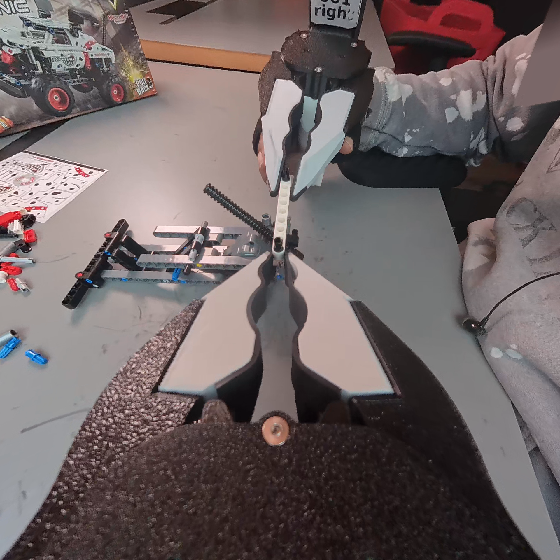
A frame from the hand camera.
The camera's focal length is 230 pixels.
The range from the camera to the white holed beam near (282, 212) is fifteen centimetres.
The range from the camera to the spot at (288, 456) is five centimetres.
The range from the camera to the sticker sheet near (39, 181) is twenty-nine centimetres.
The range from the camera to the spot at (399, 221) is twenty-eight centimetres.
